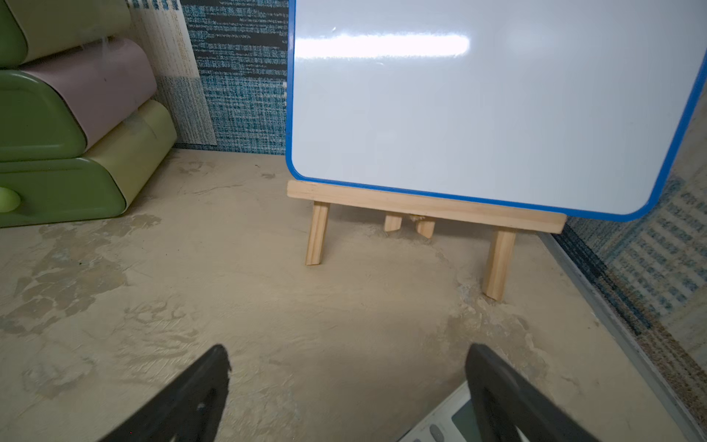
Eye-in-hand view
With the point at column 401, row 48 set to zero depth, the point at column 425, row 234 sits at 4.1 cm.
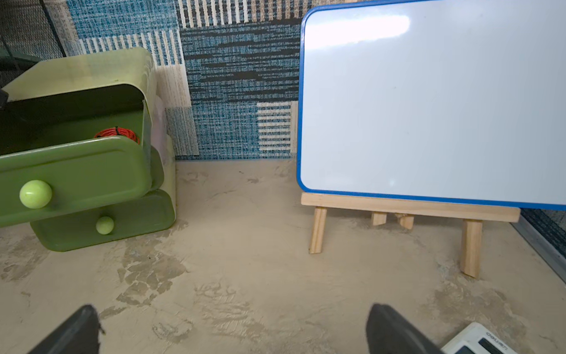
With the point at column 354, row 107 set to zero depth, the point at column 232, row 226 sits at 9.5 cm.
